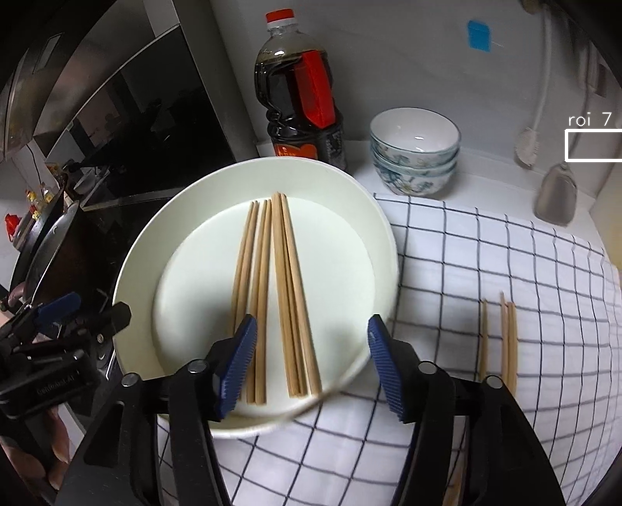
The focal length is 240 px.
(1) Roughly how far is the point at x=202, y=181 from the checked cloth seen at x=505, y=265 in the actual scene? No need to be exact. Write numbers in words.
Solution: thirty-nine centimetres
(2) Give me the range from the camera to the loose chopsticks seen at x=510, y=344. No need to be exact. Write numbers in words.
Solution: seventeen centimetres
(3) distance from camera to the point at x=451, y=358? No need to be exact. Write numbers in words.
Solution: nineteen centimetres
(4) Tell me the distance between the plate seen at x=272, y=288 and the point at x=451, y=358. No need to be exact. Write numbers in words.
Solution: nineteen centimetres
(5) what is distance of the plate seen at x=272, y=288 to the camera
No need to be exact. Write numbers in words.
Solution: twenty-three centimetres
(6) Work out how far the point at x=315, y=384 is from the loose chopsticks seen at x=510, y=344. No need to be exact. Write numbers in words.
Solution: twenty centimetres
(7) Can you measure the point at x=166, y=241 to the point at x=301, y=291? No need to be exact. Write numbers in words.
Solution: twenty centimetres
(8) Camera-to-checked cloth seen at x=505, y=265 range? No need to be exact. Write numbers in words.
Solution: twenty-two centimetres
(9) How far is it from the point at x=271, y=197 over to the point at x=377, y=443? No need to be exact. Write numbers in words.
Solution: thirty centimetres
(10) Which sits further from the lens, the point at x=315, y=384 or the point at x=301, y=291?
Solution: the point at x=301, y=291
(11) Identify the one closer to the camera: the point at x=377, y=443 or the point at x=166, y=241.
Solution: the point at x=377, y=443
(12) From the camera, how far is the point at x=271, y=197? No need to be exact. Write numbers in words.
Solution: thirty centimetres
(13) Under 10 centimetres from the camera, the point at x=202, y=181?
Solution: no
